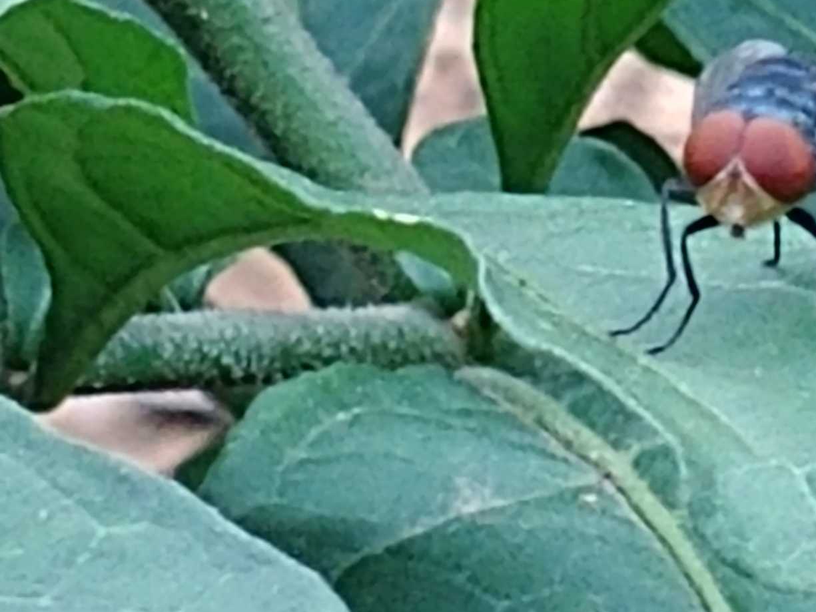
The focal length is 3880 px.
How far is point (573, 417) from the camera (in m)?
0.109
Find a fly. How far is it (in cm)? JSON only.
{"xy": [804, 148], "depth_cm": 11.1}
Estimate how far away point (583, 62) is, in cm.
11.8
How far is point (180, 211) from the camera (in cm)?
10.3
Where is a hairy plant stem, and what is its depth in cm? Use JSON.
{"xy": [238, 20], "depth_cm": 11.9}
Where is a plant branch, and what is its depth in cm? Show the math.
Pixel: (265, 345)
Opposite edges: (88, 369), (453, 331)
Span in pixels = √((453 - 88)² + (369 - 331)²) = 367 px
Physical span ≈ 1.0 cm
Depth = focal length × physical span / span in pixels = 3880 × 1.0 / 367 = 10.6 cm
